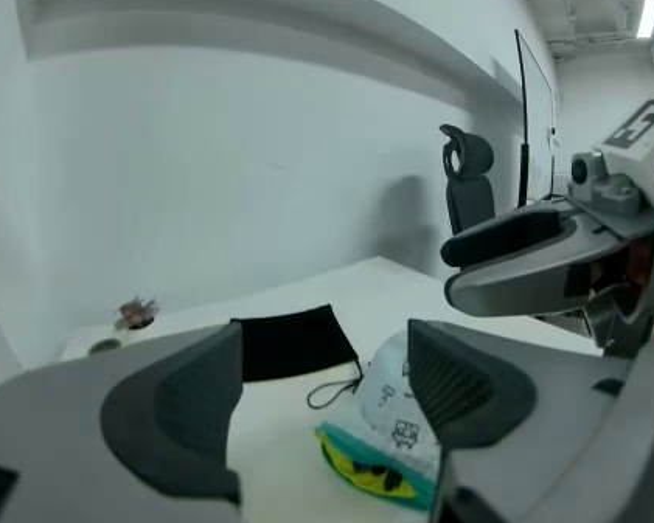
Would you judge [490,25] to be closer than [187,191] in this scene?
No

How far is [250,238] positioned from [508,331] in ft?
1.905

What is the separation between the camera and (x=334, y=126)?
0.592 metres

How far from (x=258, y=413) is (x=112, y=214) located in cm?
46.6

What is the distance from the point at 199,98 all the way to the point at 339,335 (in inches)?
22.07

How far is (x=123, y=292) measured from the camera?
439 mm

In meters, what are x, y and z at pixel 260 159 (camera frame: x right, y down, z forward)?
(-0.164, -0.244, 0.516)

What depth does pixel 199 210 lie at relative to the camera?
1.579 feet

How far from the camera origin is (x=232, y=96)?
42.7cm

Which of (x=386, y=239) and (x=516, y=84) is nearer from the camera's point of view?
(x=386, y=239)

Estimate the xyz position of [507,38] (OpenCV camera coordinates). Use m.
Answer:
(1.188, -1.347, 0.832)

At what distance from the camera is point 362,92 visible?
23.70 inches

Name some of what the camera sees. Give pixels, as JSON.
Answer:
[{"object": "pouch", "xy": [378, 441]}]

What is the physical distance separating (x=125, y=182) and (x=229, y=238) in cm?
26.4

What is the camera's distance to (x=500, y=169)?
54.30 inches

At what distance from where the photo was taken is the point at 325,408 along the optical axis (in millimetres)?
283

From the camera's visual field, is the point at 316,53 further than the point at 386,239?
No

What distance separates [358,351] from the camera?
0.374m
